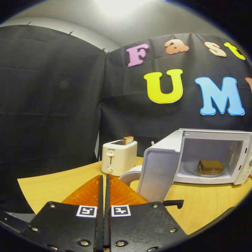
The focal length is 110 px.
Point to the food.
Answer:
(211, 166)

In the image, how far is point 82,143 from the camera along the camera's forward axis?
35.50 inches

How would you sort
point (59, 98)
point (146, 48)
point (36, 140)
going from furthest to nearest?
point (146, 48)
point (59, 98)
point (36, 140)

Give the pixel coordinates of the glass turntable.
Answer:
[194,172]

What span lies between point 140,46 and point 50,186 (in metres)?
1.39

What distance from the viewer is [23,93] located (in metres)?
0.51

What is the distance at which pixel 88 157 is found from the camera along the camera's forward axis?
948 millimetres

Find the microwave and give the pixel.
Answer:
[220, 155]

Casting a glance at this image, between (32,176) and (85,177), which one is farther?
(32,176)

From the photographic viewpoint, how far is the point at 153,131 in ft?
2.64

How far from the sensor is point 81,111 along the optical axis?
0.89 m

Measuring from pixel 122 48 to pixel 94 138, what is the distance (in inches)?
46.31

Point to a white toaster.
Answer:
(119, 157)

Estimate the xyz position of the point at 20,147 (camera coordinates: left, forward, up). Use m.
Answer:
(0.689, 0.510, -0.161)

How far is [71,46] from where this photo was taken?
0.75 m

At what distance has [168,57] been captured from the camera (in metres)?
0.74

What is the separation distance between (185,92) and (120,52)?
86.0cm

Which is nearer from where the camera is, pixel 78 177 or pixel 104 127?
pixel 78 177

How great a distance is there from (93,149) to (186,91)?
93.6 centimetres

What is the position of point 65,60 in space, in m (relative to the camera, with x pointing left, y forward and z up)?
(0.482, 0.733, 0.661)

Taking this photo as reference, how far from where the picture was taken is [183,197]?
0.28 metres
